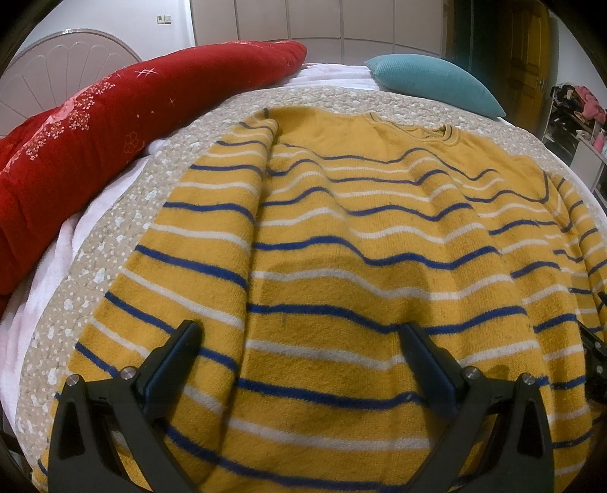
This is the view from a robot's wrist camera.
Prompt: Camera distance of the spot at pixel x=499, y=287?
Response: 8.8 centimetres

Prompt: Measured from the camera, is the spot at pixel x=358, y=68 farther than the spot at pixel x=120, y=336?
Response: yes

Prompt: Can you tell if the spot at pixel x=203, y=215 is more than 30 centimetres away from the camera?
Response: no

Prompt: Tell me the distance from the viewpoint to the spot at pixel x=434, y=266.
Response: 11.7 centimetres

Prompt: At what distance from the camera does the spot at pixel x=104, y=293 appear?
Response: 12.4 centimetres

